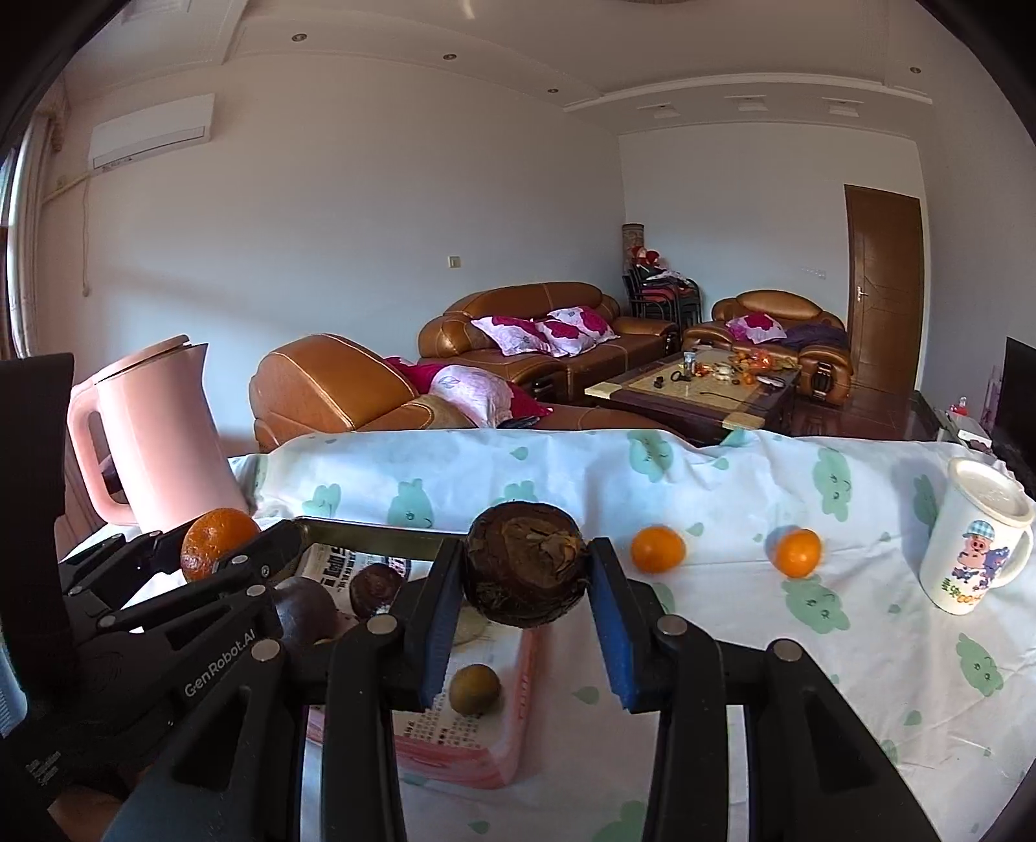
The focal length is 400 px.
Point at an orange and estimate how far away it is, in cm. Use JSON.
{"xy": [656, 550], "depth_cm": 25.9}
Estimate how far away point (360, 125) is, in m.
1.830
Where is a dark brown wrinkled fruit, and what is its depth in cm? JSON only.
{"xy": [526, 565], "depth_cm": 10.5}
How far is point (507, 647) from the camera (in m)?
0.219
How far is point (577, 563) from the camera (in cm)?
10.6
